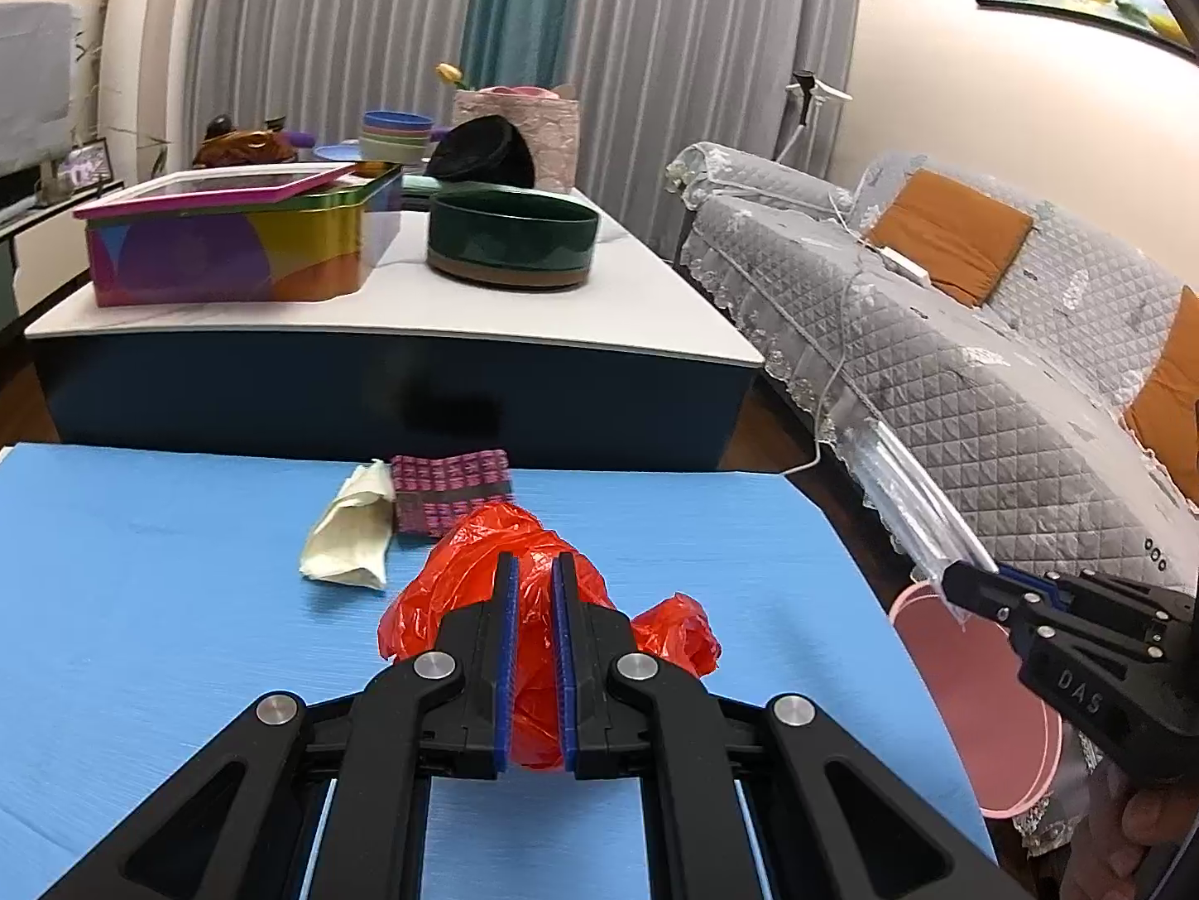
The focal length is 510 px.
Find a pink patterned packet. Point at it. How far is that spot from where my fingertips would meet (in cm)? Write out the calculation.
Where the fingertips would meet: pixel (537, 572), depth ≈ 13.1 cm
Pink patterned packet: pixel (451, 488), depth ≈ 30.7 cm
Ahead = object depth - fingertip depth = 30.7 - 13.1 = 17.6 cm
Right of the fingertips ≈ -5.3 cm
Down from the fingertips ≈ -0.5 cm
Total distance = sqrt(ahead^2 + right^2 + down^2) = sqrt(17.6^2 + (-5.3)^2 + (-0.5)^2) = 18.4 cm
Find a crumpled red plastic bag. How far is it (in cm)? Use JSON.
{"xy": [472, 563], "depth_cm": 13.5}
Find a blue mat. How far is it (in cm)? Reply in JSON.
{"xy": [124, 604], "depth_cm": 20.7}
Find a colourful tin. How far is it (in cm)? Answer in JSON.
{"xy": [232, 240], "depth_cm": 27.6}
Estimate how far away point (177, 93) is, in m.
1.173
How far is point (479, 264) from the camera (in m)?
0.361
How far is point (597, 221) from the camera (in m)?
0.384
